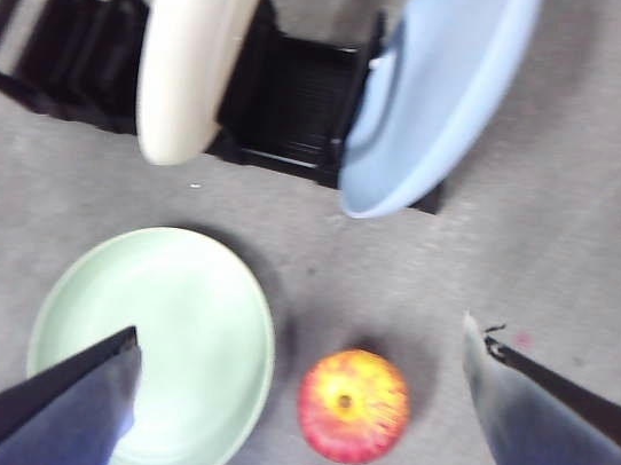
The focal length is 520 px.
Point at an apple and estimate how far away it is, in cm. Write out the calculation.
Pixel: (353, 406)
Edge pixels: (354, 348), (354, 463)
Span in the image = 463 − 348 = 115 px
Physical span ≈ 6.7 cm
Distance = focal length × physical span / span in the image = 520 × 6.7 / 115 = 30.3 cm
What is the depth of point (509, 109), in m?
0.395
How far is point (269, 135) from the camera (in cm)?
43.6
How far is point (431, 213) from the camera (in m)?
0.391
